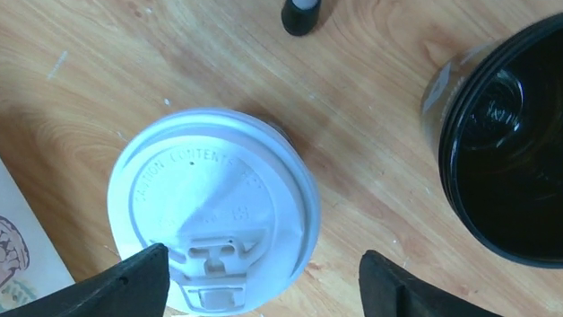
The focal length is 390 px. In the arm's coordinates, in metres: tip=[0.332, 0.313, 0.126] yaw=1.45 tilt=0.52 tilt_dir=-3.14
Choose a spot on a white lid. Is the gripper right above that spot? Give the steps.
White lid: pixel (214, 196)
Spot straight below the gripper: (264, 248)
Gap right in the picture ~ -0.019 m
Gap up in the picture ~ 0.022 m
Picture right, in the arm's axes = (cos(yaw), sin(yaw)) = (cos(1.45), sin(1.45)) = (0.121, 0.993)
Picture up, in the arm's axes = (-sin(yaw), cos(yaw)) = (-0.993, 0.121)
Move = gap right * picture right + gap up * picture up = -0.019 * (0.121, 0.993) + 0.022 * (-0.993, 0.121) = (-0.024, -0.016) m
New position = tip + move = (0.332, 0.313) + (-0.024, -0.016) = (0.308, 0.297) m
Length of the move = sqrt((-0.024)**2 + (-0.016)**2) = 0.029 m
Lined up (within 0.02 m)? 0.029 >= 0.02, so no
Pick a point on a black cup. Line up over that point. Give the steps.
Black cup: pixel (542, 105)
Spot straight below the gripper: (264, 248)
Gap right in the picture ~ 0.137 m
Gap up in the picture ~ 0.047 m
Picture right, in the arm's axes = (cos(yaw), sin(yaw)) = (cos(1.45), sin(1.45)) = (0.121, 0.993)
Picture up, in the arm's axes = (-sin(yaw), cos(yaw)) = (-0.993, 0.121)
Move = gap right * picture right + gap up * picture up = 0.137 * (0.121, 0.993) + 0.047 * (-0.993, 0.121) = (-0.030, 0.142) m
New position = tip + move = (0.332, 0.313) + (-0.030, 0.142) = (0.302, 0.455) m
Length of the move = sqrt((-0.030)**2 + 0.142**2) = 0.145 m
Lined up before moving (within 0.02 m)? 0.145 >= 0.02, so no
